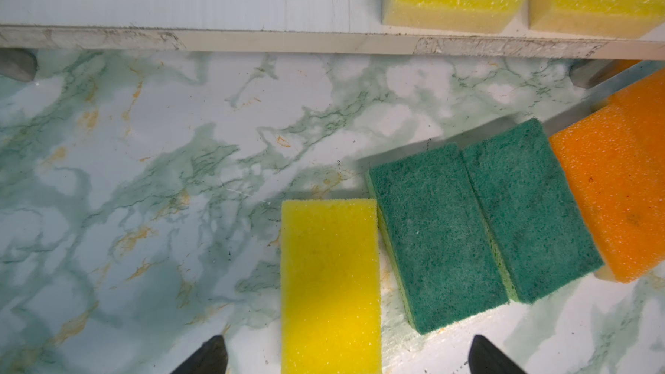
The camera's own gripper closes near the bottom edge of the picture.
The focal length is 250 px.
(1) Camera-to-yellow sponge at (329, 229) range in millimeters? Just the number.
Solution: 175
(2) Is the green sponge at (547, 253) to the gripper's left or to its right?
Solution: right
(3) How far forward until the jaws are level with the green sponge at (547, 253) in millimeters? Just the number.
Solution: 85
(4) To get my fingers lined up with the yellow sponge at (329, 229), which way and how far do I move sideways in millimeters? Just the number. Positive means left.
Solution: 10
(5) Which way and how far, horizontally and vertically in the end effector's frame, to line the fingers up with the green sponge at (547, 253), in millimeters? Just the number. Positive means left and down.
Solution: -148, 24
